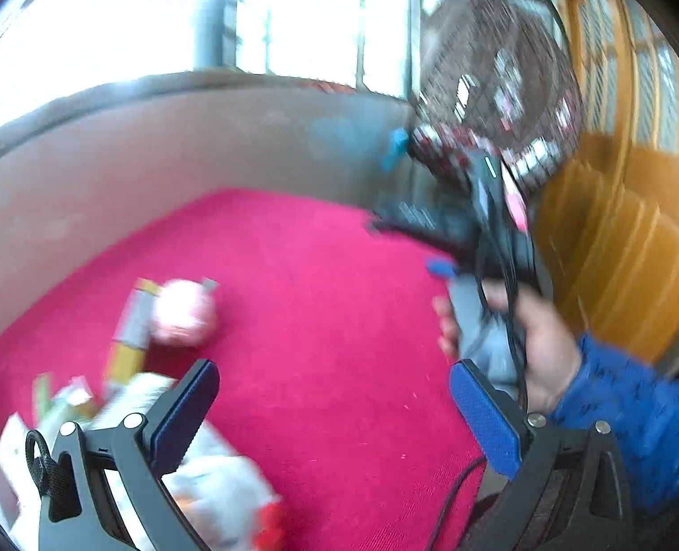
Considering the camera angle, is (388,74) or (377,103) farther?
(388,74)

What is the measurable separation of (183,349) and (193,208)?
0.38m

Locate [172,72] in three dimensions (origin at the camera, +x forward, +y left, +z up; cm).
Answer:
(36.2, 33.4, 41.5)

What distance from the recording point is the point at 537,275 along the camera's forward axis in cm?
14.4

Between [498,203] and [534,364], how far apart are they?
11.5cm

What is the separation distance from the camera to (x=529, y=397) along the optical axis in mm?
136

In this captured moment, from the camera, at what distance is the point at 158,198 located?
42.0cm

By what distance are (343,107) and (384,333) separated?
881 mm

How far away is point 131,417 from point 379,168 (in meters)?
1.36

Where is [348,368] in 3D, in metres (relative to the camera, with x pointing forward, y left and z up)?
(0.225, -0.008, -0.079)

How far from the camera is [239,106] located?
503 millimetres

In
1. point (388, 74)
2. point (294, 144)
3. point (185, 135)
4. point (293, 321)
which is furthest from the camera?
point (388, 74)

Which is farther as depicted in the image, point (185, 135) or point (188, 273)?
point (185, 135)

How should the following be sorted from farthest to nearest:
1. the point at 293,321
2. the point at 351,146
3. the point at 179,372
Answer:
the point at 351,146 → the point at 293,321 → the point at 179,372

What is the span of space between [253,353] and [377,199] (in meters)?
1.26

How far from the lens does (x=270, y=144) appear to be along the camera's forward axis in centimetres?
63.3

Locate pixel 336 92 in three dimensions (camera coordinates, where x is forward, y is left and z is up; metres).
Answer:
(0.800, 0.006, 0.638)

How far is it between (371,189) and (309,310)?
1090 millimetres

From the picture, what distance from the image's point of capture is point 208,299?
235mm

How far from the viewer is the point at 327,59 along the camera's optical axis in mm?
950

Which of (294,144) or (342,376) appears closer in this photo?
(342,376)

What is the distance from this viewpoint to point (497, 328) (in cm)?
17.7

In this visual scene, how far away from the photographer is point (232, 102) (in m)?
0.48
